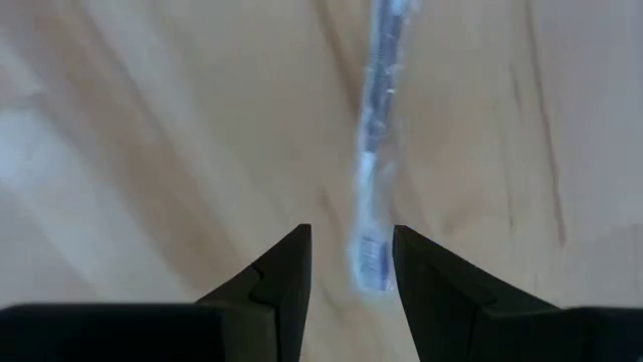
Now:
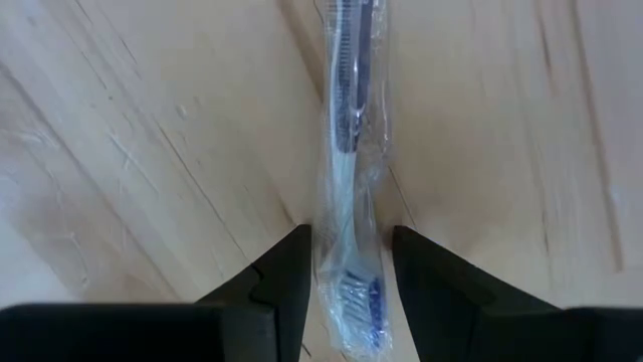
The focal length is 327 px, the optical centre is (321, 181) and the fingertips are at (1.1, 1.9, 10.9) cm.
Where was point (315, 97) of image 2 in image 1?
[349, 106]
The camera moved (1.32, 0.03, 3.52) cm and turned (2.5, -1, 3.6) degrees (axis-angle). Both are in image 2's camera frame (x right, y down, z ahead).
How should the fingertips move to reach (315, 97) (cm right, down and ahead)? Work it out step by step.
Same point in image 1: (349, 106)
Lens distortion: small
Corrected for the turn = (349, 106) rotated by (-2.5, 1, -3.6) degrees = (350, 119)
Parallax in x = 350 - 315 = 35 px
Pixels from centre = 350 - 321 = 29 px
Depth = (focal length * move right - pixels from centre * move ahead) / parallax = (327 * 1.32 - 29 * 3.52) / 35 = (431.64 - 102.08) / 35 = 329.56 / 35 = 9.4 cm
Right of the camera = (x - centre x) * depth / focal length = (315 - 321) * 9.4 / 327 = -0.2 cm
Down from the camera = (y - centre y) * depth / focal length = (97 - 181) * 9.4 / 327 = -2.4 cm
From the fingertips = (right, down, depth) - fingertips = (-0.2, -2.4, 9.4) - (1.1, 1.9, 10.9) = (-1.3, -4.3, -1.5) cm
Between the fingers? no
